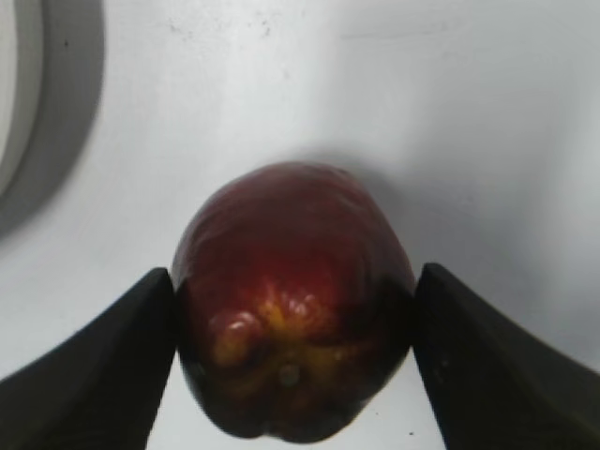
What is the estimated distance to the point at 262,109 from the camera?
6.71 inches

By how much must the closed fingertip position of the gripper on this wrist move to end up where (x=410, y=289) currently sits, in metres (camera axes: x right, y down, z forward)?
(0.030, -0.004, 0.002)

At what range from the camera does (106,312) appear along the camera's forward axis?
3.69 inches

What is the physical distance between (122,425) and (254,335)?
2.9cm

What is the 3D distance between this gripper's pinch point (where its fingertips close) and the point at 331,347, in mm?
25

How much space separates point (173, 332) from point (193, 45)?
102mm

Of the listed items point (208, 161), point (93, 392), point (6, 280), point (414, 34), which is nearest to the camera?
point (93, 392)

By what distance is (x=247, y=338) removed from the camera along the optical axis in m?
0.095

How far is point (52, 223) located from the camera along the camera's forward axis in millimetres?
198

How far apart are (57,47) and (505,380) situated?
177 mm

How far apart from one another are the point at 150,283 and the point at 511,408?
0.077 metres

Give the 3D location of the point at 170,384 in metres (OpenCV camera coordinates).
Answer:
(-0.063, 0.085, 0.222)

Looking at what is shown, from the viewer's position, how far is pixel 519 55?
156 millimetres

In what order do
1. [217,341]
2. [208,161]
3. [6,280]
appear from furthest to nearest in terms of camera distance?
[6,280]
[208,161]
[217,341]

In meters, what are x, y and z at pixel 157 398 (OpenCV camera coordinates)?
(-0.033, 0.044, 0.107)

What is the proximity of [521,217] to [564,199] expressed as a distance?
1.6 cm

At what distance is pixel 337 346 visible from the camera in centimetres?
9.8

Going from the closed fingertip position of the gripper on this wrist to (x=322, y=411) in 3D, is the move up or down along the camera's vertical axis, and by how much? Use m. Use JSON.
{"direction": "down", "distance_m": 0.020}

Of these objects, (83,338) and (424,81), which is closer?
(83,338)

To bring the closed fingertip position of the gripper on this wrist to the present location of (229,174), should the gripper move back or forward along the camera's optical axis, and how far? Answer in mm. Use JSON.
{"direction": "forward", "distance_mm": 60}

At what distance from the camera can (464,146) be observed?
0.168 meters

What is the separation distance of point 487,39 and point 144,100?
124mm

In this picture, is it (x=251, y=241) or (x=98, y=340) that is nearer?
(x=98, y=340)

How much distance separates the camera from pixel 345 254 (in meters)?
0.104

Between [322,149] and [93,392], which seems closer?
[93,392]

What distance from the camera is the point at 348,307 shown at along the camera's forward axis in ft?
0.322

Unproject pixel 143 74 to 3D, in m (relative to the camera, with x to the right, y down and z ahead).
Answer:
(-0.058, -0.049, 0.170)
